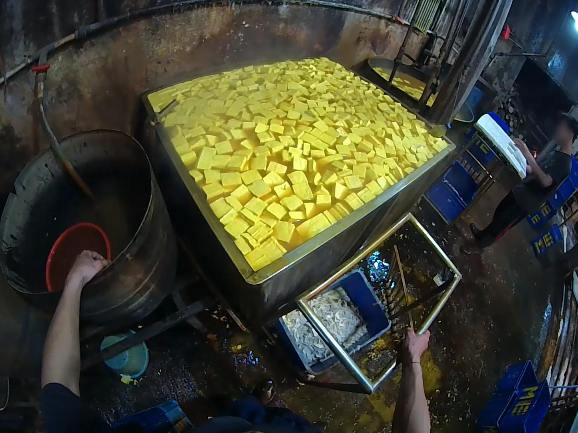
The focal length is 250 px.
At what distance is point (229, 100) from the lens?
3.185ft

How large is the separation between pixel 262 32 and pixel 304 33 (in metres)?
0.300

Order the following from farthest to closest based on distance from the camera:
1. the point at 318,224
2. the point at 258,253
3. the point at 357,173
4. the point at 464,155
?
the point at 464,155 → the point at 357,173 → the point at 318,224 → the point at 258,253

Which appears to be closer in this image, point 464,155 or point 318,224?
point 318,224

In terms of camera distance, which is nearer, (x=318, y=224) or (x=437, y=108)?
(x=318, y=224)

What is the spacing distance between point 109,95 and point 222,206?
89.0 centimetres

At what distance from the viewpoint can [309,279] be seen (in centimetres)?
101.6

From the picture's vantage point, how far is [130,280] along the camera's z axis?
1.639 ft

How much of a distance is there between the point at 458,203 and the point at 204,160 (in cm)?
190.4

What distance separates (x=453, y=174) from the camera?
1.806 m

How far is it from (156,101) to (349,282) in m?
1.288

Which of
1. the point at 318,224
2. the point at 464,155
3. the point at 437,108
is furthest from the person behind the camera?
the point at 464,155

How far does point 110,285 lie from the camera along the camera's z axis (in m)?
0.444

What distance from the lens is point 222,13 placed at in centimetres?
87.6

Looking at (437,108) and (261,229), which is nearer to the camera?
(261,229)

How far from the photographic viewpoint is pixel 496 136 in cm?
116.4

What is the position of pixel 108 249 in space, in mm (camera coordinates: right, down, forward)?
(-569, 103, 626)

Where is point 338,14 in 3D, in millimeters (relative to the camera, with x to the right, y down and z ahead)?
(342, -1356, 1217)

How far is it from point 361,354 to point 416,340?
977 millimetres

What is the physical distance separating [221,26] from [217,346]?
5.579ft

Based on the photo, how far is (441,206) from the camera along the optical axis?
1.781 meters

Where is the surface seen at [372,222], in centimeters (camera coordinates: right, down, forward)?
(37.5, 2.8, 106.9)

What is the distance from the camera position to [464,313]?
1501mm
